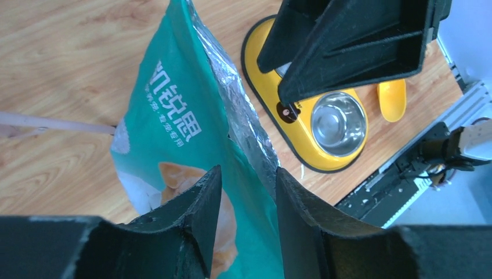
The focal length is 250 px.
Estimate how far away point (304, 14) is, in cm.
17.5
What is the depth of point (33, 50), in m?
0.421
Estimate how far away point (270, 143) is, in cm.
15.0
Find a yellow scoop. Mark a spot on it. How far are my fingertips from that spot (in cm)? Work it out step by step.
Where the fingertips would meet: pixel (248, 171), depth ≈ 14.9 cm
Yellow scoop: pixel (391, 89), depth ≈ 59.1 cm
Forward = object depth - fingertip depth = 59.1 - 14.9 = 44.2 cm
Right of the fingertips ≈ 33.7 cm
Down from the fingertips ≈ -14.1 cm
Total distance = sqrt(forward^2 + right^2 + down^2) = sqrt(44.2^2 + 33.7^2 + (-14.1)^2) = 57.3 cm
